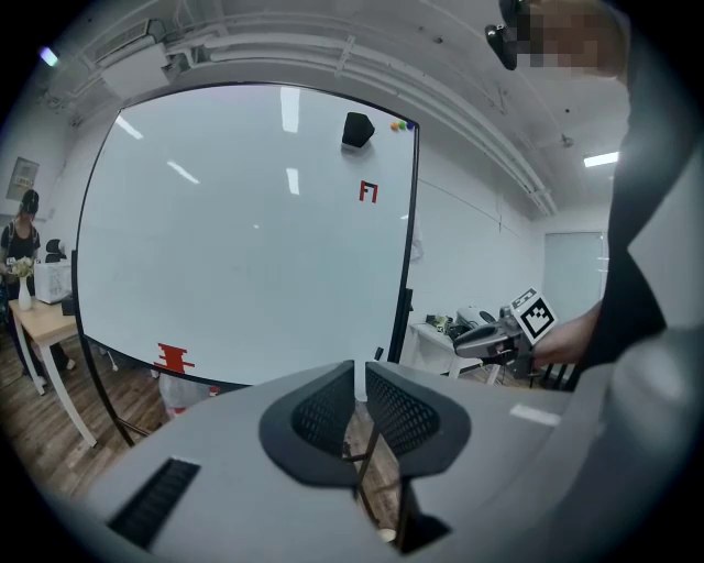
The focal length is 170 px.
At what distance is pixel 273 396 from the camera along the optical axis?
0.063 meters

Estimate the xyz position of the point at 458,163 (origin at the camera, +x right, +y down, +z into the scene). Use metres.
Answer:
(1.281, -1.441, 1.581)

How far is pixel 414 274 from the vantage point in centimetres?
153.4

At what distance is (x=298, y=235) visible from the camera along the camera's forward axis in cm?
37.5

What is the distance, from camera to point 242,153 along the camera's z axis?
0.308 m

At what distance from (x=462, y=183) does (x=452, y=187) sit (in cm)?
22.5

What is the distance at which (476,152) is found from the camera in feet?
5.476

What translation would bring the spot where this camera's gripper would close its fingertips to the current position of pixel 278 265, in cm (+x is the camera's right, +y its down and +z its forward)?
(-18.3, -8.9, 25.9)

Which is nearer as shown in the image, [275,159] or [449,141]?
[275,159]

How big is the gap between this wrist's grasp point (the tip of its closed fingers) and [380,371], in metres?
0.018

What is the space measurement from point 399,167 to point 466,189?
191.5cm

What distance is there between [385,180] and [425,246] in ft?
4.195

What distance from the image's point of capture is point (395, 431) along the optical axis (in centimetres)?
7.1

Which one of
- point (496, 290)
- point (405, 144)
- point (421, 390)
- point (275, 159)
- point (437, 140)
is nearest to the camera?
point (421, 390)

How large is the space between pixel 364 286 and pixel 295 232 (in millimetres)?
220

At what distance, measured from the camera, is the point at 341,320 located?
1.402 ft

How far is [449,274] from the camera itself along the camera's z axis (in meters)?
1.670

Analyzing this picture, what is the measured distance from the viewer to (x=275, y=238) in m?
0.360

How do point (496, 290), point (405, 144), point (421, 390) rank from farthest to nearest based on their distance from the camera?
point (496, 290) > point (405, 144) > point (421, 390)

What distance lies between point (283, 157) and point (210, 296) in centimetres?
38.4

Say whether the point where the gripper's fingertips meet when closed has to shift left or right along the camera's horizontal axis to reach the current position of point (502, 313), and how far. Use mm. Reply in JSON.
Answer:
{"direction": "right", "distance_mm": 293}

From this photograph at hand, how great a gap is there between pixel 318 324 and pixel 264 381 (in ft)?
0.744

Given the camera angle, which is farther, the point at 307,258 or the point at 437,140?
the point at 437,140

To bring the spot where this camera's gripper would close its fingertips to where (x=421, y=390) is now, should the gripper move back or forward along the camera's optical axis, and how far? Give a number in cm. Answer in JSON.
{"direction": "back", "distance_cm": 4.3}

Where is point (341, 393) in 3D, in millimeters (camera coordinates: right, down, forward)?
(-7, 67, 88)

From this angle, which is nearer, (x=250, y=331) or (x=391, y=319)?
(x=250, y=331)

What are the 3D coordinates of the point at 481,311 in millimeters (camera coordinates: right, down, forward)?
(1179, 288, 1299)
